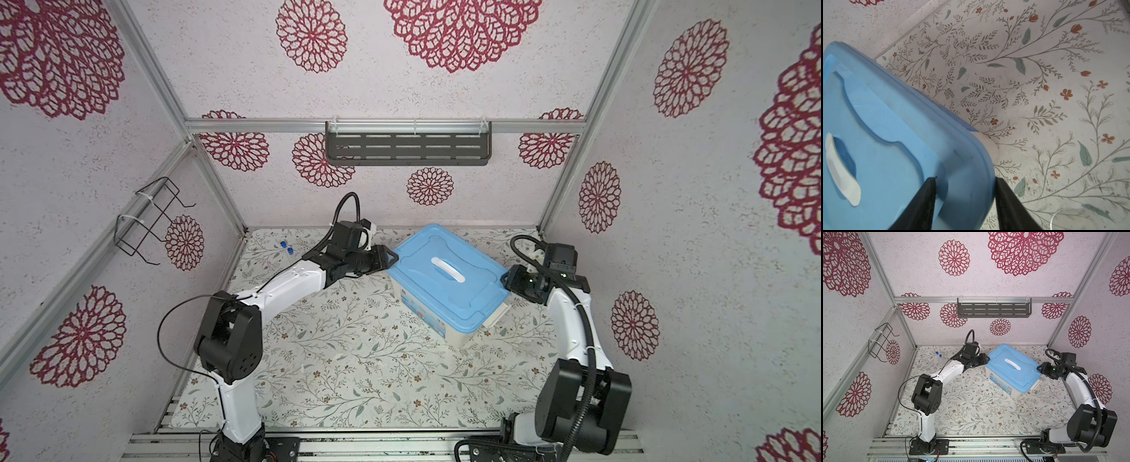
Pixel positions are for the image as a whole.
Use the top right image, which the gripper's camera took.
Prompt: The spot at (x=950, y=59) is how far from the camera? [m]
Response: About 0.319 m

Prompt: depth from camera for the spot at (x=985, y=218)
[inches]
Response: About 3.2 in

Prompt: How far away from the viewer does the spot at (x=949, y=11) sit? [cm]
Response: About 33.5 cm

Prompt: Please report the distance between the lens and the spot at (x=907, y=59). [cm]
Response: About 37.7 cm

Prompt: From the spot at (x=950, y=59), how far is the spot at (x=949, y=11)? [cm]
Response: About 13.0 cm

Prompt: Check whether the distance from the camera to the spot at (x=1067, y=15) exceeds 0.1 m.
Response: Yes

